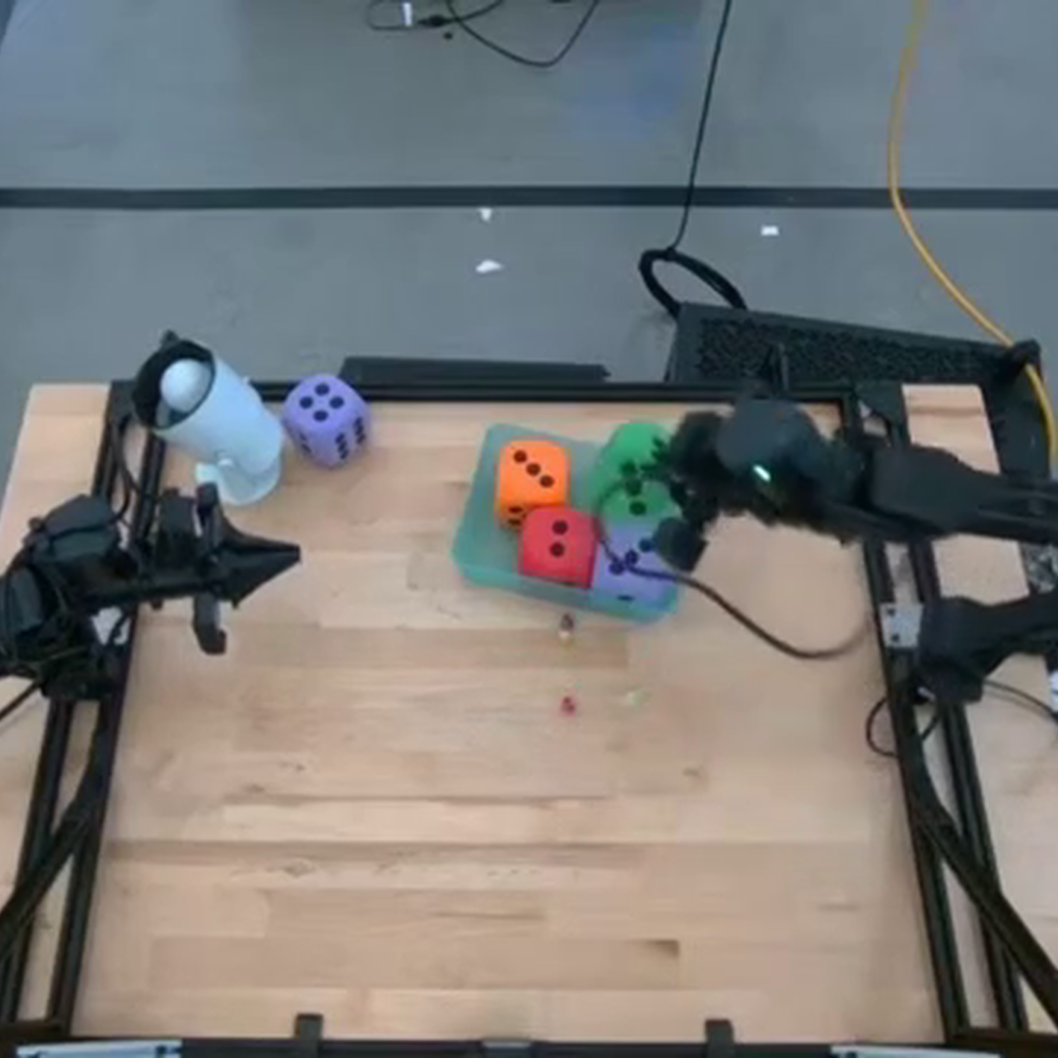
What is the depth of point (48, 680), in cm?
93.6
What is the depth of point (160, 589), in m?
0.88
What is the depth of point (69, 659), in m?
0.92
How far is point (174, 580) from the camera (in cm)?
87.9
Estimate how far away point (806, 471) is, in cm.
70.1
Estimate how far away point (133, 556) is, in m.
0.88
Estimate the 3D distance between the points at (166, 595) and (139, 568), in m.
0.04
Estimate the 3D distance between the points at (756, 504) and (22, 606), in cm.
65.7
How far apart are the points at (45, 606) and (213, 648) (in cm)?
15.7
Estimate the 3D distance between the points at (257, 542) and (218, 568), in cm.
5.0
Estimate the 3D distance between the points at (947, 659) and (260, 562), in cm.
66.4
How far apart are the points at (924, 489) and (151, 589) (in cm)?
67.2
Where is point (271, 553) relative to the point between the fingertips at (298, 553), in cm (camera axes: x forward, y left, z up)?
0.1, 2.6, 0.0
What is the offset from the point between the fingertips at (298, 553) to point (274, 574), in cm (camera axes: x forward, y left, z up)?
-0.7, 2.2, -2.0
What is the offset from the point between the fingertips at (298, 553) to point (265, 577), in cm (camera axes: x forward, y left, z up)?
-1.0, 2.9, -2.3
